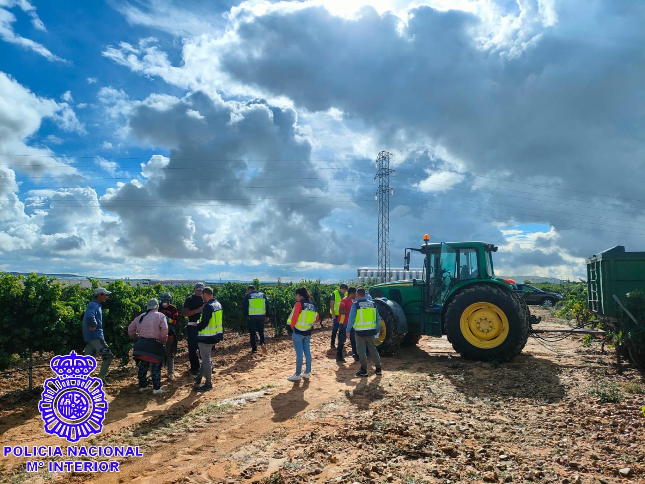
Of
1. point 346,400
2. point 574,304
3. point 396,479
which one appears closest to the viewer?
point 396,479

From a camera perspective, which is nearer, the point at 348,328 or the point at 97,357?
the point at 348,328

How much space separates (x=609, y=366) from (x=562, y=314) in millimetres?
6102

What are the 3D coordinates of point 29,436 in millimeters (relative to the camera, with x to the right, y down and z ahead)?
(-3714, 2459, 5395)

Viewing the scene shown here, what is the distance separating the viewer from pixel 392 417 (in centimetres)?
518

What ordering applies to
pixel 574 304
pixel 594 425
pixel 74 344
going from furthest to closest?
pixel 574 304 → pixel 74 344 → pixel 594 425

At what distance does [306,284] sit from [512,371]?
15390 mm

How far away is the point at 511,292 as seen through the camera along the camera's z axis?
849 centimetres

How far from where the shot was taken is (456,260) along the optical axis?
30.7 feet

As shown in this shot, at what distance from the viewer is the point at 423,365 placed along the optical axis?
882cm

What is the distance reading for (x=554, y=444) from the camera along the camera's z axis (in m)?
4.43

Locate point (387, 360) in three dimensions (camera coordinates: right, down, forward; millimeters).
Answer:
(1432, 2610, 9406)

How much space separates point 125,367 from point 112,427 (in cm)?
357

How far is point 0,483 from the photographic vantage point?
13.7 ft

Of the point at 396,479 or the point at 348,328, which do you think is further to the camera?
the point at 348,328

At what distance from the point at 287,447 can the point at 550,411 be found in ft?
11.4

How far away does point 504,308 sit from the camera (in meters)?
8.15

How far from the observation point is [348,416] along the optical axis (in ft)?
17.5

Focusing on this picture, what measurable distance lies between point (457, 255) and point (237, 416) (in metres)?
5.84

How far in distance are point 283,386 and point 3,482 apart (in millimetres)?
4003

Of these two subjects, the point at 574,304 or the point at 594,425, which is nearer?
the point at 594,425

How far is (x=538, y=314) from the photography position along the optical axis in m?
21.4

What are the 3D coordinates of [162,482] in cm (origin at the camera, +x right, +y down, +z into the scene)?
(-149, 223, 396)
